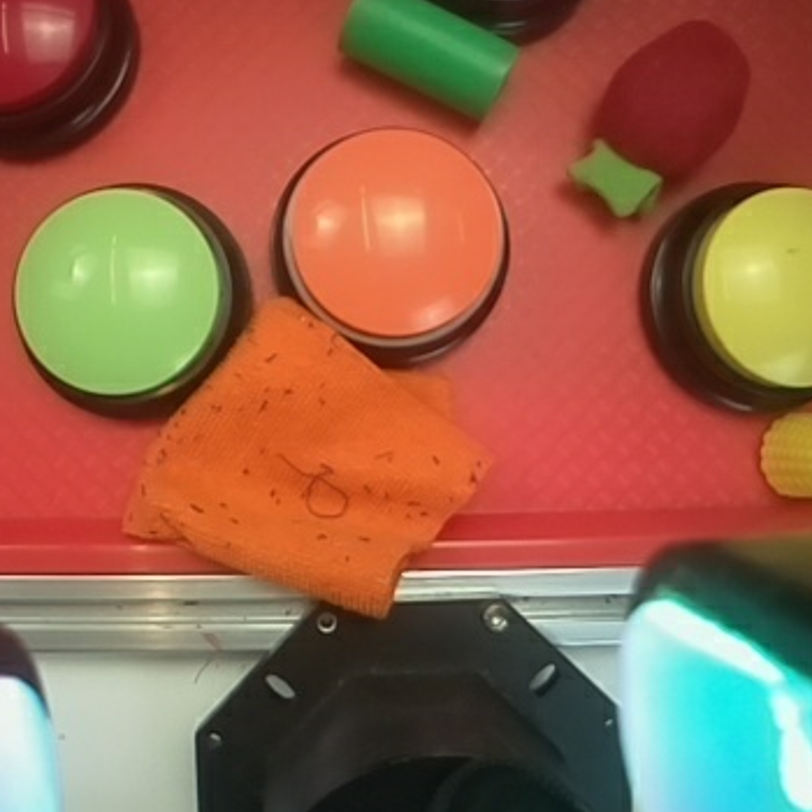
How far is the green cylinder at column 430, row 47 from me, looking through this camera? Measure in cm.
27.3 cm
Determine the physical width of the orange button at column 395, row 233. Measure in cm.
8.2 cm
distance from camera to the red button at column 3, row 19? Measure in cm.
26.9 cm
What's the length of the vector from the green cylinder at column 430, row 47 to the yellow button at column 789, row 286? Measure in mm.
153 mm
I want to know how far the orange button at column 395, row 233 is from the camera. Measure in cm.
26.9 cm
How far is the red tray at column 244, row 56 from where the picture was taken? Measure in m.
0.298 m
